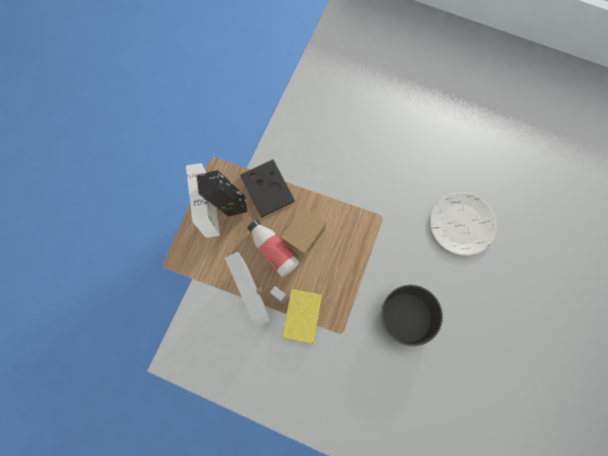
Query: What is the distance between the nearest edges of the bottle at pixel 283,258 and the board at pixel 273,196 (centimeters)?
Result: about 1.7 cm
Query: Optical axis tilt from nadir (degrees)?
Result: about 15 degrees
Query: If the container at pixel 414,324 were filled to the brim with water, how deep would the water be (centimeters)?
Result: about 6.5 cm
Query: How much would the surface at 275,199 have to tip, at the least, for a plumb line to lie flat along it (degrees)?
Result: about 90 degrees
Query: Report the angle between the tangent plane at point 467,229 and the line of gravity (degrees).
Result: about 90 degrees
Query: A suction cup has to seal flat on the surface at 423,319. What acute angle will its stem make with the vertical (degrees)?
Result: about 0 degrees
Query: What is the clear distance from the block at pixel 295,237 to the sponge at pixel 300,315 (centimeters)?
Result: about 7.6 cm
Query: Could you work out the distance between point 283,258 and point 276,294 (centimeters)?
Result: about 8.5 cm
